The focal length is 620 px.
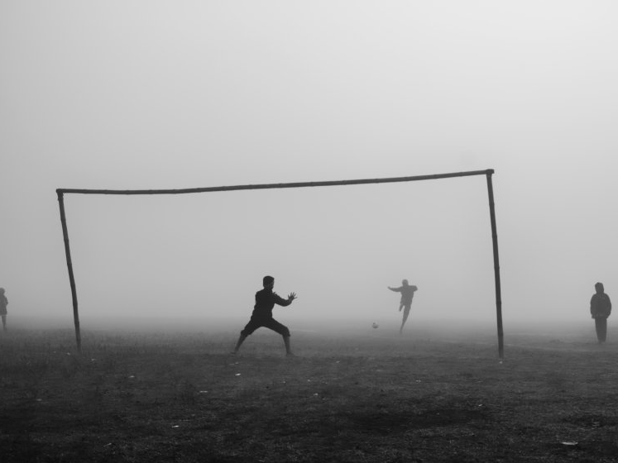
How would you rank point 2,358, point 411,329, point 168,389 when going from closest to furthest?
point 168,389
point 2,358
point 411,329

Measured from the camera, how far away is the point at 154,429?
7185mm

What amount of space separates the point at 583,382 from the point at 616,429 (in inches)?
137

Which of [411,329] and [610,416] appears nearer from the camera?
[610,416]

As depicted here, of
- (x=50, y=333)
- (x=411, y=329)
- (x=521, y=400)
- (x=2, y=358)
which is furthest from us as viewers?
(x=411, y=329)

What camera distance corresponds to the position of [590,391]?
8.89 m

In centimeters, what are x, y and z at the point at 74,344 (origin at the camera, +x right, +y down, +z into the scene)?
(-667, 323, 1829)

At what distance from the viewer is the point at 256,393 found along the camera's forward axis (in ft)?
30.6

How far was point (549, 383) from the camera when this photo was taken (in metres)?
9.80

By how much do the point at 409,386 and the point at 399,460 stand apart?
13.4 ft

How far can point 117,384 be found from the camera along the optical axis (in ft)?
34.4

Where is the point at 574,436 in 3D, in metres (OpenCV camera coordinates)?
(2.75, 2.13, 6.28)

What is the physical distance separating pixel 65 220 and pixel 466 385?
1135 cm

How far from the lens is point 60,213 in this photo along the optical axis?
54.3 feet

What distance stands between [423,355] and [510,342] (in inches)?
269

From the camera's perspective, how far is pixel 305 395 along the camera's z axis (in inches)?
358

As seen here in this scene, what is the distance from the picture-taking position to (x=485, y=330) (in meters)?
30.7

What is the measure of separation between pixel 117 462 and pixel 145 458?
252 millimetres

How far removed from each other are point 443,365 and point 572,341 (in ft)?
35.1

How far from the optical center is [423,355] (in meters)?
15.0

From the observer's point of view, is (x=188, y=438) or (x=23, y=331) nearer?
(x=188, y=438)

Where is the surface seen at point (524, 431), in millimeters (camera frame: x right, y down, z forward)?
(2323, 2161, 6567)

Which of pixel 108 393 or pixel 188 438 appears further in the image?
pixel 108 393
